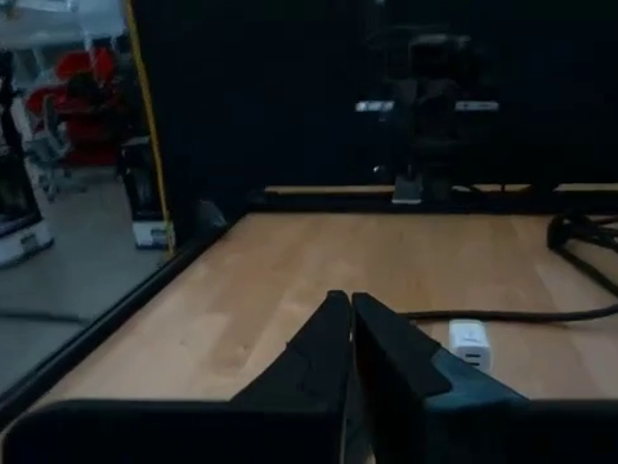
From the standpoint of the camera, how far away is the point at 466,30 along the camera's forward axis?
3.213 feet

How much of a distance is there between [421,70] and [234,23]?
0.82 metres

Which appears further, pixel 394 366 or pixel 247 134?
pixel 247 134

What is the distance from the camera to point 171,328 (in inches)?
19.18

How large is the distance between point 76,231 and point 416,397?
375.5 cm

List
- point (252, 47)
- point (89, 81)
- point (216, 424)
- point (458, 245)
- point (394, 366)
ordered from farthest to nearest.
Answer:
point (89, 81) → point (252, 47) → point (458, 245) → point (394, 366) → point (216, 424)

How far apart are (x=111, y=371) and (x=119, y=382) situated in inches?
0.86

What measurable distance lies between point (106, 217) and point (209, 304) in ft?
11.26

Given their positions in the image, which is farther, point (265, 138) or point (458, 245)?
point (265, 138)

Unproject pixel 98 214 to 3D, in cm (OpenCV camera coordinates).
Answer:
(-184.4, -15.1, 363.6)

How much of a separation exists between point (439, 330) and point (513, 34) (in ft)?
2.71

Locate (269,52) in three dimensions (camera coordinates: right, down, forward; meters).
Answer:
(-0.111, -0.506, 1.177)

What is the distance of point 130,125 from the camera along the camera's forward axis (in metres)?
2.52

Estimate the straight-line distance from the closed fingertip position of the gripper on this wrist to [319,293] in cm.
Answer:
42.8

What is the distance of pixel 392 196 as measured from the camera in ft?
2.77

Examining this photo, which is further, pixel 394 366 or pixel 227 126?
pixel 227 126

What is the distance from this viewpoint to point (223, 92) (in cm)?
127.2

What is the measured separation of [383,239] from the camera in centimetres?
67.9

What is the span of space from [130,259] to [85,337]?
2.46m

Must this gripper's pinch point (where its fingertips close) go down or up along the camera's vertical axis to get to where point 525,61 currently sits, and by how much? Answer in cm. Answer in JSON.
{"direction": "up", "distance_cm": 41.5}

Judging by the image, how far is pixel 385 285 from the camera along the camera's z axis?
53.8 centimetres

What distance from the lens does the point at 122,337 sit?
0.48m

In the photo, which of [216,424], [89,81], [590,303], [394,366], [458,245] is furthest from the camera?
[89,81]

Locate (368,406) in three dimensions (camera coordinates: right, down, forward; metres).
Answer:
(0.012, 0.036, 0.086)

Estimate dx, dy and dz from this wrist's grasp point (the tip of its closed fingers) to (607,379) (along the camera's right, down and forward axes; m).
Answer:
(0.250, 0.108, 0.249)

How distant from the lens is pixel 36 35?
3686mm

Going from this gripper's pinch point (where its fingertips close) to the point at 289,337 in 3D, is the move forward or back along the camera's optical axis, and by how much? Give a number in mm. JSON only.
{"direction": "forward", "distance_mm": 344}
